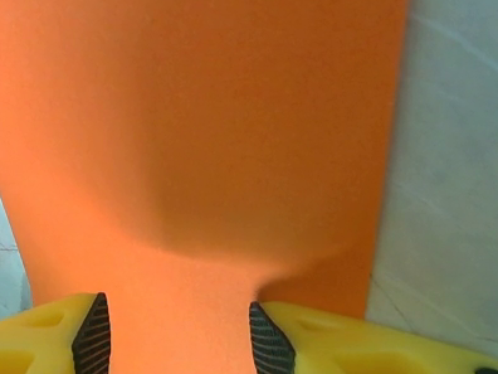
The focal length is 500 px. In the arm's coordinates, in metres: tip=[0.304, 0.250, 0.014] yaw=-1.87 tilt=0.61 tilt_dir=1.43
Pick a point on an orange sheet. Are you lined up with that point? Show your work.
Orange sheet: pixel (167, 9)
Spot straight below the gripper: (204, 294)
Offset right in the picture ≈ -0.006 m
Offset up in the picture ≈ 0.057 m
Picture right, in the arm's axes = (cos(yaw), sin(yaw)) = (cos(-1.87), sin(-1.87)) = (-0.295, -0.956)
Picture up, in the arm's axes = (-sin(yaw), cos(yaw)) = (0.956, -0.295)
Move = offset right × picture right + offset up × picture up = -0.006 × (-0.295, -0.956) + 0.057 × (0.956, -0.295) = (0.056, -0.011) m
New position = tip + move = (0.304, 0.250) + (0.056, -0.011) = (0.360, 0.239) m
Distance to move = √(0.056² + (-0.011)²) = 0.057 m
Lined up (within 0.02 m)? 0.057 ≥ 0.02, so no
